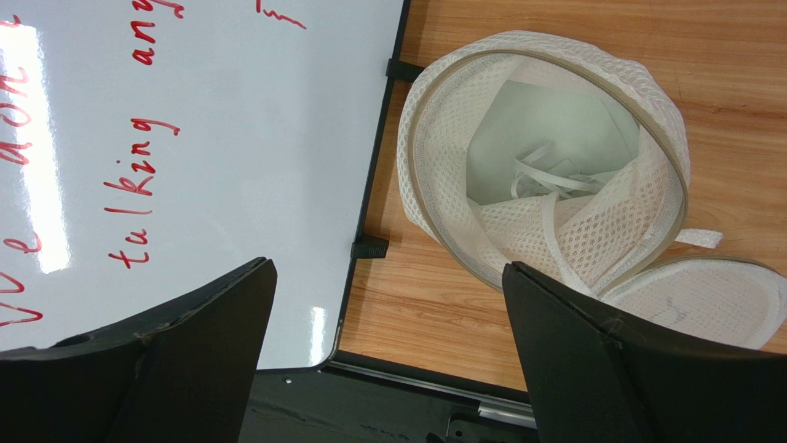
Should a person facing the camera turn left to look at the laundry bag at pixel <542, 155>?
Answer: yes
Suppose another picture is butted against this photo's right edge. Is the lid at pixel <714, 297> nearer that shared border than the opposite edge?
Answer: yes
